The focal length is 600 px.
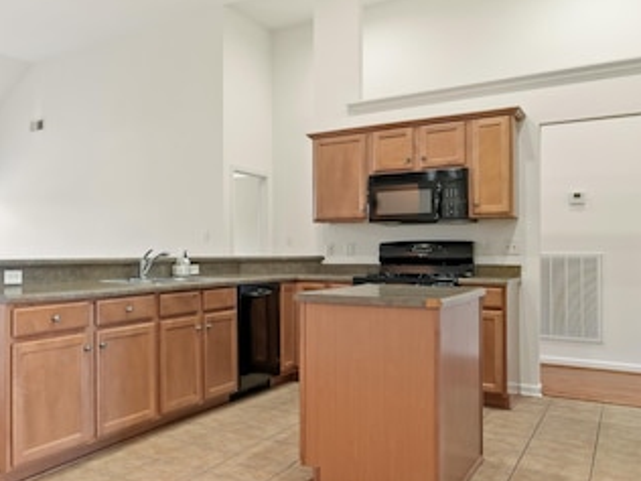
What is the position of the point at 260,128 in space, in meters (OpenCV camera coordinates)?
(-0.73, -1.28, 6.95)

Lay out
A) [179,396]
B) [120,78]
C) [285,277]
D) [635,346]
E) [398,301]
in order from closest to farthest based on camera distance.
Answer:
[398,301]
[179,396]
[285,277]
[635,346]
[120,78]

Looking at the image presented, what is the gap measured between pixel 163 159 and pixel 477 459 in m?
4.84

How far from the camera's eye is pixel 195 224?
6514 millimetres

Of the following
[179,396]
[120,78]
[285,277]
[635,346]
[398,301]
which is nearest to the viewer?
[398,301]

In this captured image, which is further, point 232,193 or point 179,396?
point 232,193

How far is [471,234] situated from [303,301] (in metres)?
2.79

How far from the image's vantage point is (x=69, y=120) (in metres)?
7.54

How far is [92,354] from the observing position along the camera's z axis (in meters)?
2.97

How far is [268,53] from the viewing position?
7.17m

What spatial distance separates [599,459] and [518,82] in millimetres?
2872

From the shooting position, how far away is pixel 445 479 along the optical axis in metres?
2.66

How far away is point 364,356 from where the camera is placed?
8.83 ft

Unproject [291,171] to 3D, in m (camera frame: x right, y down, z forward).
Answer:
(-0.38, -0.78, 6.91)

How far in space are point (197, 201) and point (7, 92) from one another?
4035 millimetres

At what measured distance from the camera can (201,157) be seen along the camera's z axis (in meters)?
6.50

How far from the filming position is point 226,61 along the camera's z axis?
6411 mm

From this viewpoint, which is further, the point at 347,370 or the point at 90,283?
the point at 90,283

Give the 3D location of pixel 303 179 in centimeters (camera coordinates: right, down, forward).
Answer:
(-24, -68, 682)

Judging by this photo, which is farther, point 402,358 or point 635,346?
point 635,346

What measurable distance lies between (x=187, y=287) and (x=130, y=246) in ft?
11.7

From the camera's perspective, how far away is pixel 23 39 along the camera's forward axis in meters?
7.01

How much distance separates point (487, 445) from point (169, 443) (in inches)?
71.5
